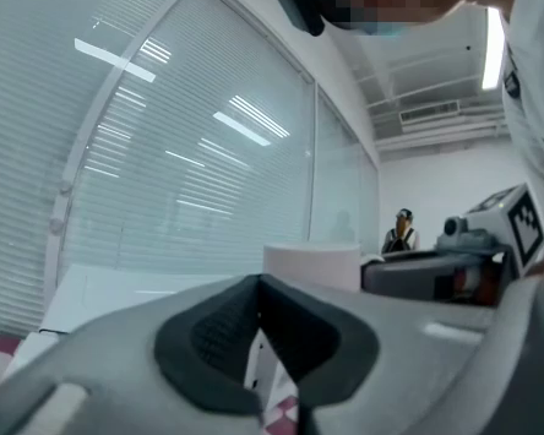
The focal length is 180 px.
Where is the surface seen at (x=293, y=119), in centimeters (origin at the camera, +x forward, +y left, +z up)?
(110.8, -15.5, 63.7)

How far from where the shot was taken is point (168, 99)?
49.1 cm

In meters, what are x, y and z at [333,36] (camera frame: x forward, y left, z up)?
(1.822, -0.975, 2.474)

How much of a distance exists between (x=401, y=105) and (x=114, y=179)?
4.057 meters

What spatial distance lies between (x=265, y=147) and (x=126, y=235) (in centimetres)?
73.4

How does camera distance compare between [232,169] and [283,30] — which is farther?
[283,30]

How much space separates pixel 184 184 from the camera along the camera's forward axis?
22.70 inches

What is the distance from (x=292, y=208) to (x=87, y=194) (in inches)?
37.85

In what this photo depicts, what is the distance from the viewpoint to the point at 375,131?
3.221 metres

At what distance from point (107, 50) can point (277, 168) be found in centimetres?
90.9

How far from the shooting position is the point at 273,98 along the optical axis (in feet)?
3.122

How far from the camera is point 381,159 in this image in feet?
11.055

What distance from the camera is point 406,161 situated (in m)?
3.114

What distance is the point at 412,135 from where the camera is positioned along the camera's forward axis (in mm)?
2647

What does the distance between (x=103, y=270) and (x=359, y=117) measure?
3.119 meters

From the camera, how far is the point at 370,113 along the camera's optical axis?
299.8 cm

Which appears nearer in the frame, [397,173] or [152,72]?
[152,72]

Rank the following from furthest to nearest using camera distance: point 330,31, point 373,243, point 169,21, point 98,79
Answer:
point 373,243
point 330,31
point 169,21
point 98,79

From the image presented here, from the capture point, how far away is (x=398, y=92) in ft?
7.945

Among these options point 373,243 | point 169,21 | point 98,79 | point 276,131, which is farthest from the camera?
point 373,243

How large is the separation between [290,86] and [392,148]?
2.907m

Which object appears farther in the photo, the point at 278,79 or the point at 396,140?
the point at 396,140

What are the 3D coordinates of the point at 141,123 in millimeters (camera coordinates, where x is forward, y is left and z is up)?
(434, 400, 282)
